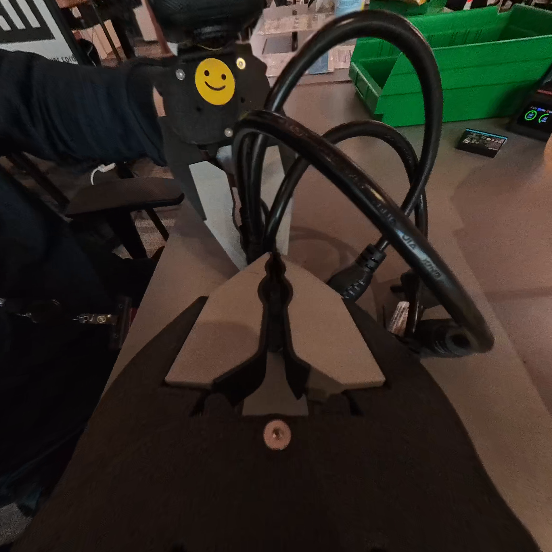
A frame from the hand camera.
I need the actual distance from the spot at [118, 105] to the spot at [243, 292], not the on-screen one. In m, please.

approximately 0.292 metres

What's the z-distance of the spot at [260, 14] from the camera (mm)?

approximately 93 millimetres

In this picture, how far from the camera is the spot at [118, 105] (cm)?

approximately 25.2 centimetres

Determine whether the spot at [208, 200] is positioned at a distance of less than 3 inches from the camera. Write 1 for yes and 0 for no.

0

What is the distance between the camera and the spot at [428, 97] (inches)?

approximately 4.5 inches

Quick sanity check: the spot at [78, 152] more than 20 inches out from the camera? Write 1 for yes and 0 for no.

0

